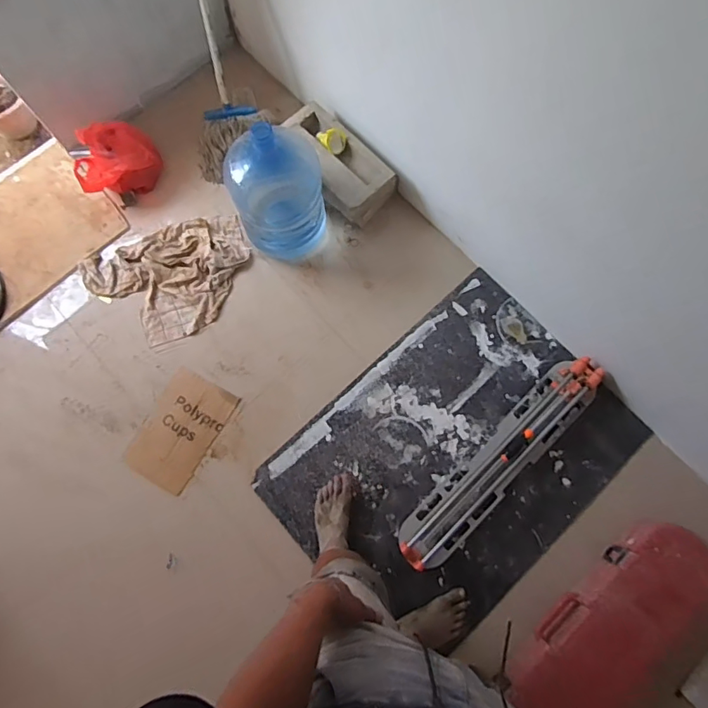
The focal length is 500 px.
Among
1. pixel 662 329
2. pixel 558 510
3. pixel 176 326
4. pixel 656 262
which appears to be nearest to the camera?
pixel 656 262

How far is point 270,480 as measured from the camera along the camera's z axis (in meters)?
1.43

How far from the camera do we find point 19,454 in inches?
56.11

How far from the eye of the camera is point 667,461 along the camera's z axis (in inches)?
56.91

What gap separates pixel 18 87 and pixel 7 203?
38.4cm

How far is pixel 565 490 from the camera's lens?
1.42m

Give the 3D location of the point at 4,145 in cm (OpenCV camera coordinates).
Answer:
(-123.1, -73.6, 176.4)

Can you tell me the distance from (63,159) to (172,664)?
5.106 ft

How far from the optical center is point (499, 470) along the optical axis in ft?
4.66

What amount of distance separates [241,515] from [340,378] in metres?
0.48

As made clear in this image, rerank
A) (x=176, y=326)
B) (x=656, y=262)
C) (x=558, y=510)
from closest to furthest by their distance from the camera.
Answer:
(x=656, y=262), (x=558, y=510), (x=176, y=326)

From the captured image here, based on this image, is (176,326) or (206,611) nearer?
(206,611)

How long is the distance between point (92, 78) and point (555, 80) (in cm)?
133.7

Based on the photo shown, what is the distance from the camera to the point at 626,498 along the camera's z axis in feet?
4.67

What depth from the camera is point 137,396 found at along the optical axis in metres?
1.50

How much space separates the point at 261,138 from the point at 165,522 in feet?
3.46

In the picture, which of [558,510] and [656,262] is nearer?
[656,262]

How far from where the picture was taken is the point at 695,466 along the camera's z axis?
1428 millimetres

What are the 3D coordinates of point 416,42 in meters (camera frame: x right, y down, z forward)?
(0.158, -0.782, 1.248)

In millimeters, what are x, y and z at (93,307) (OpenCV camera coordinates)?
(-805, -146, 1559)

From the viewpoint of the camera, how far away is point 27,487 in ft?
4.62

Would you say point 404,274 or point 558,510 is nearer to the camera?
point 558,510

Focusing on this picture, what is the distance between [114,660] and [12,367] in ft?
2.85
